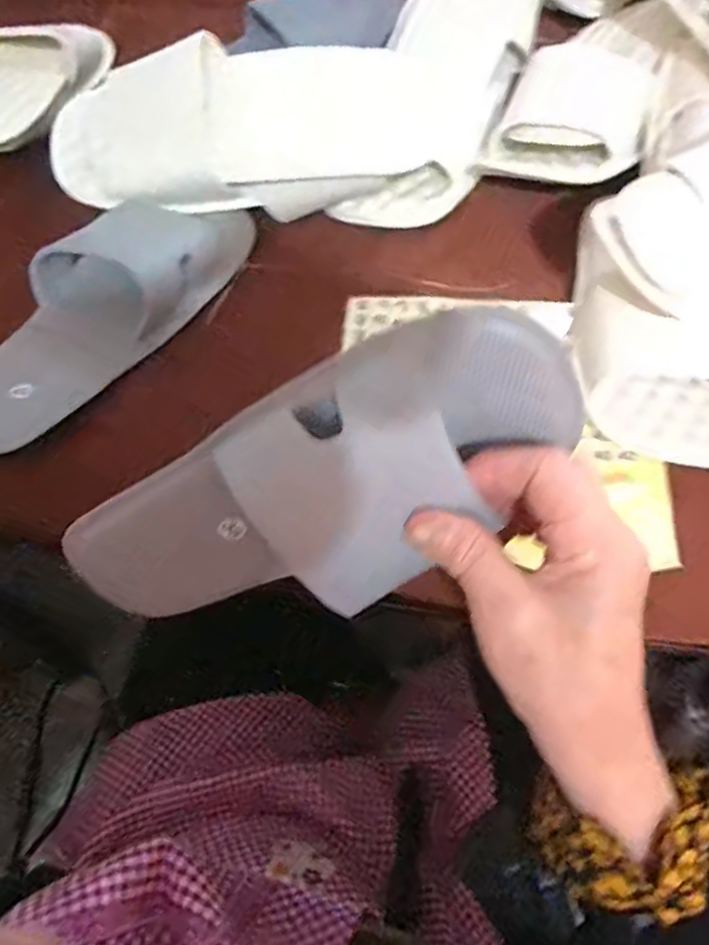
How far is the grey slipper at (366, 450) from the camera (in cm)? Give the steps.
Edges: (111, 602), (564, 344)
Actual size across the view ≈ 22.6 cm
Apparent size = √((564 - 111)² + (602 - 344)²) = 521 px
Focal length ≈ 670 px
Distance = focal length · actual size / apparent size = 670 · 22.6 / 521 = 29.1 cm
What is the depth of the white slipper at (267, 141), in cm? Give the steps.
Edges: (58, 114), (478, 144)
Actual size across the view ≈ 31.9 cm
Apparent size = √((478 - 58)² + (144 - 114)²) = 421 px
Distance = focal length · actual size / apparent size = 670 · 31.9 / 421 = 50.8 cm
